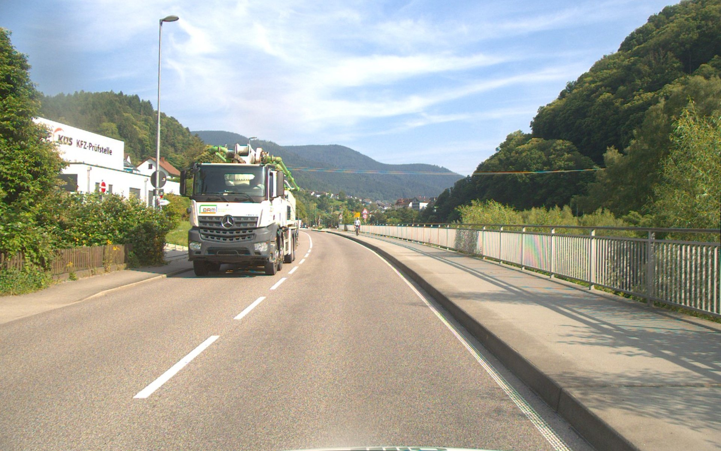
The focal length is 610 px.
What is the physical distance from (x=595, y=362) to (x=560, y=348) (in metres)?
0.65

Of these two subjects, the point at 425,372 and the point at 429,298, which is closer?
the point at 425,372

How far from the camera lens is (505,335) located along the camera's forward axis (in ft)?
24.0

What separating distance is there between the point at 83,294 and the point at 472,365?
9184 mm

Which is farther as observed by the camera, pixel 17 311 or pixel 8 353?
pixel 17 311

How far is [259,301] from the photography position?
11992mm

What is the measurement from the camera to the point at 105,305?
1145 centimetres

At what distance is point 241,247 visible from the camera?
56.6 ft

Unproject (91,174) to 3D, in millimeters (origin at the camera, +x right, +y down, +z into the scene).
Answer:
(-16990, -2785, 37416)

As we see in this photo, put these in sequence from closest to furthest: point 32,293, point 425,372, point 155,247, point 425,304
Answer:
point 425,372 < point 425,304 < point 32,293 < point 155,247

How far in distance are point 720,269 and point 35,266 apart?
41.9 feet

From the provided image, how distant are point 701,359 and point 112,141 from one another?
155 feet

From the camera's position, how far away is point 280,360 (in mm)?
6851

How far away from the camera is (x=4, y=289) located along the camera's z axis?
1185 centimetres

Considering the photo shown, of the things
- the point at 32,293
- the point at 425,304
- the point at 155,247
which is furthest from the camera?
the point at 155,247

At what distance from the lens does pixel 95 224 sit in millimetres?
19591

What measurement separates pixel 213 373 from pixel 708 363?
4879mm

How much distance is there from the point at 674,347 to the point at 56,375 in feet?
21.2

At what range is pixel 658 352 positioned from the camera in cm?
631

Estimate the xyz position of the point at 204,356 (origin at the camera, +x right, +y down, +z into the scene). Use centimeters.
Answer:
(-189, 149, 708)

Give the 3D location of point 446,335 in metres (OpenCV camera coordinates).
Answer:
(1.12, 1.50, 8.45)

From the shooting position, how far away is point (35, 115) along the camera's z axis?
17749 millimetres

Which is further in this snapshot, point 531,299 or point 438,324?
point 531,299
